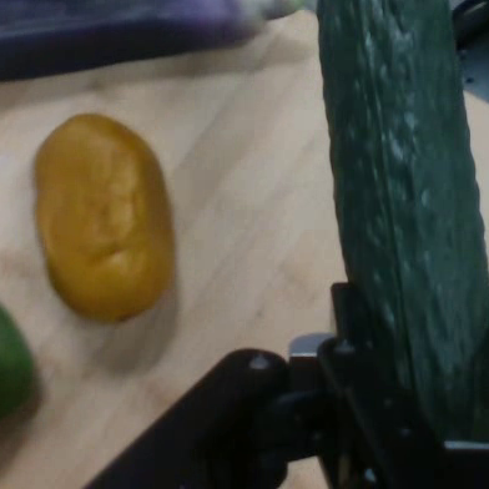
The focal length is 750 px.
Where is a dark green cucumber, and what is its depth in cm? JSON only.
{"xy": [407, 192], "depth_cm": 15.5}
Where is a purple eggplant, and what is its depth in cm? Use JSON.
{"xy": [21, 30], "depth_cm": 35.7}
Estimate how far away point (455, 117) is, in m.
0.164
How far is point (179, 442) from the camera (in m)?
0.110
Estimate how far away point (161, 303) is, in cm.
34.6
